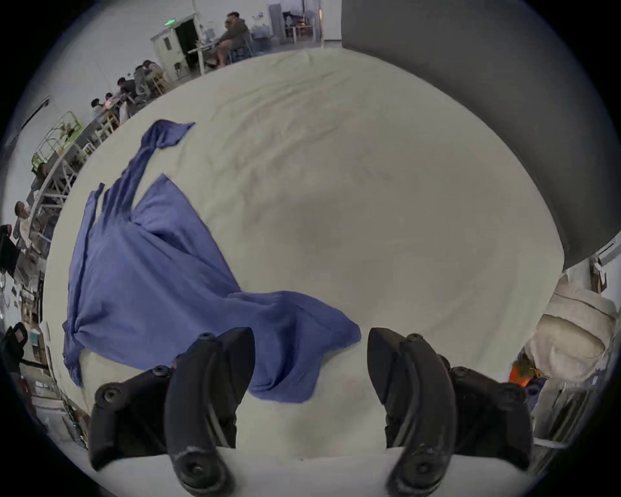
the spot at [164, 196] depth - 8.4 inches
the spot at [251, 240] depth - 7.0 inches
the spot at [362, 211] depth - 7.2 inches
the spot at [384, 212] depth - 7.2 inches
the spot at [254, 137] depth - 9.7 inches
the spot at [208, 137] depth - 10.4 inches
